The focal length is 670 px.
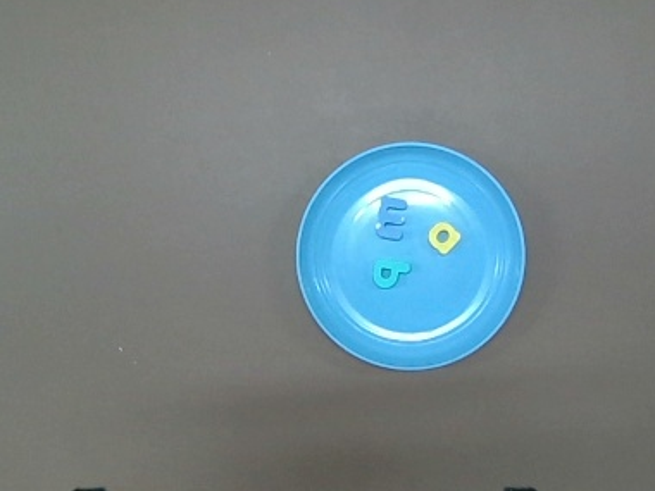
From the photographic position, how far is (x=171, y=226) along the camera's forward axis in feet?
2.03

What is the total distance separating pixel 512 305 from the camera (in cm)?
57.0

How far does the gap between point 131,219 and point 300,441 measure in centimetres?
25.7

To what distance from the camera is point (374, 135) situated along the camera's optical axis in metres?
0.60

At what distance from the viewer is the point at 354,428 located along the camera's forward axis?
610 millimetres

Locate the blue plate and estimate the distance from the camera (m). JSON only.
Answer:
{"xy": [474, 321], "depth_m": 0.583}

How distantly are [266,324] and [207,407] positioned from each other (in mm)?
95

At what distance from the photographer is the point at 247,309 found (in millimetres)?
616

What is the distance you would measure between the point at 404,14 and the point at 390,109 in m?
0.09

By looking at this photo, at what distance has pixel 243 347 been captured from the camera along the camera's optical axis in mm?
617

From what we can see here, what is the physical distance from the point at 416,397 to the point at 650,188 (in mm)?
281

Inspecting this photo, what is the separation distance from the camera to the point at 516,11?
1.932 feet

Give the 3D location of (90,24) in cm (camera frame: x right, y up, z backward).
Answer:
(-21.7, 20.3, -62.0)

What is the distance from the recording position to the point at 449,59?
0.59 m

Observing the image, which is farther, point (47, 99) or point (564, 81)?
point (47, 99)

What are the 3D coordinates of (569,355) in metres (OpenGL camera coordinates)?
(0.218, -0.100, -0.593)
